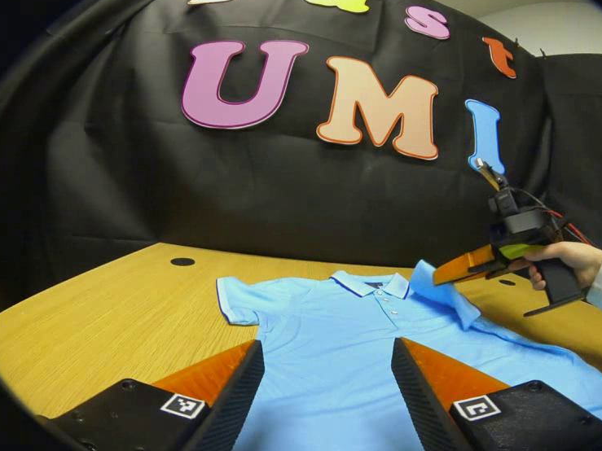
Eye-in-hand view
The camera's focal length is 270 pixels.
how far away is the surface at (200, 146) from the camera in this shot About 57.9 centimeters.
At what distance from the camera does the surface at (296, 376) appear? About 20.1 centimeters.
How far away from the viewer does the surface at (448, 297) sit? About 34.7 centimeters.
